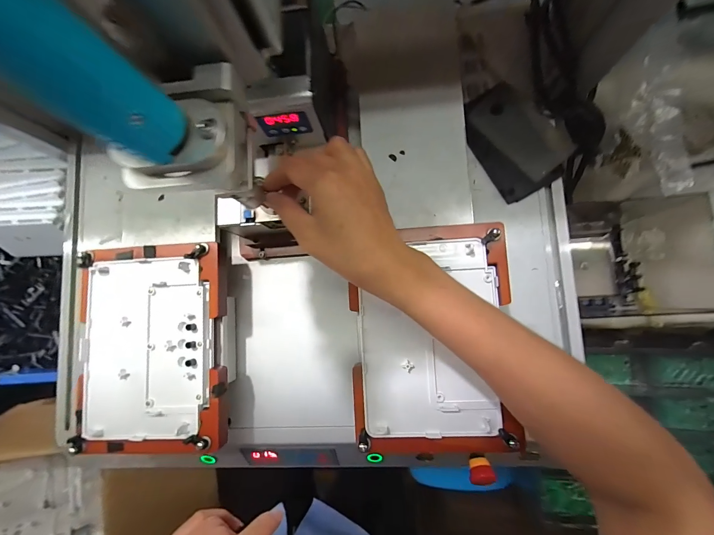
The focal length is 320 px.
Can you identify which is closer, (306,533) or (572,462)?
(572,462)

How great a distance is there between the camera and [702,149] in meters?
0.47

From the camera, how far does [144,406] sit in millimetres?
337

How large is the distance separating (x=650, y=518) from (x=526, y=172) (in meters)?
0.32

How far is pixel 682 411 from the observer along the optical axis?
59.9 cm

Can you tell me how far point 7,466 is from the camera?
610 millimetres

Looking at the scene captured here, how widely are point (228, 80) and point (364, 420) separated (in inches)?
11.72

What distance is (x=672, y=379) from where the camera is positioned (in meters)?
0.63

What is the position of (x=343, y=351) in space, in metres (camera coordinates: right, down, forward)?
(-0.016, 0.103, 0.390)

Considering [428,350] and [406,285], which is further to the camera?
[428,350]

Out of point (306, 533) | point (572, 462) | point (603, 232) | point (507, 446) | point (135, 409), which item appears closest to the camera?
point (572, 462)

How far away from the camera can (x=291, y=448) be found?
386 mm

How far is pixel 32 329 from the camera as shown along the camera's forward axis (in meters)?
0.55

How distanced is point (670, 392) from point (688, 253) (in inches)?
15.62

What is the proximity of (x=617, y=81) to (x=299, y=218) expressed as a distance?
40.9 cm

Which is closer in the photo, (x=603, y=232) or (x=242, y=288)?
(x=242, y=288)

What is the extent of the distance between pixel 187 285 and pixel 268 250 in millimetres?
99

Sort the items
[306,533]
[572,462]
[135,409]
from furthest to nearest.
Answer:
[306,533]
[135,409]
[572,462]

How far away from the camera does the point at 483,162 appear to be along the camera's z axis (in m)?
0.38

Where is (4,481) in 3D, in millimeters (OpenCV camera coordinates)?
(-669, 405, 601)

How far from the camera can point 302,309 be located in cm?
39.7

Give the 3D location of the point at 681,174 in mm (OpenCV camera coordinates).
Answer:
(336, -96, 329)

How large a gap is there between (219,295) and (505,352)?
283 millimetres
